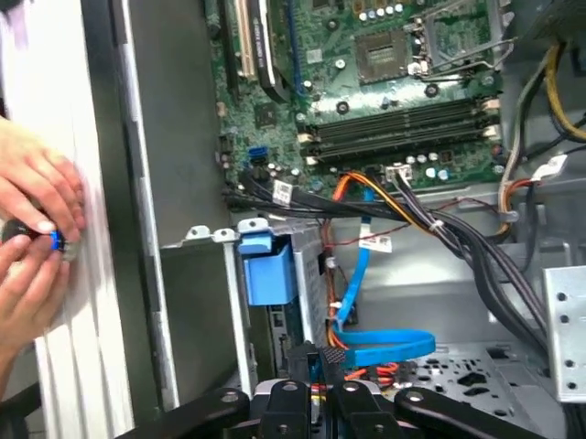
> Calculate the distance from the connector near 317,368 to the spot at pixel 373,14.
about 28.9 cm
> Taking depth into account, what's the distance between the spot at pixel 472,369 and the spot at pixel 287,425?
about 25.7 cm
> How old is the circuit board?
The photo doesn't show how old the circuit board is, so I can't tell.
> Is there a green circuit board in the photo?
Yes, a green circuit board is mounted inside the metal case.
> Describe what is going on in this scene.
The camera looks down into an open metal computer case holding a motherboard, bundled cables and a blue plastic part. A person's hands are holding a small black and blue object at the left, outside the case. Black gripper parts reach in from the bottom edge.
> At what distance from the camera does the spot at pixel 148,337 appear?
about 20.0 cm
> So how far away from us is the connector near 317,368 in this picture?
about 15.3 cm
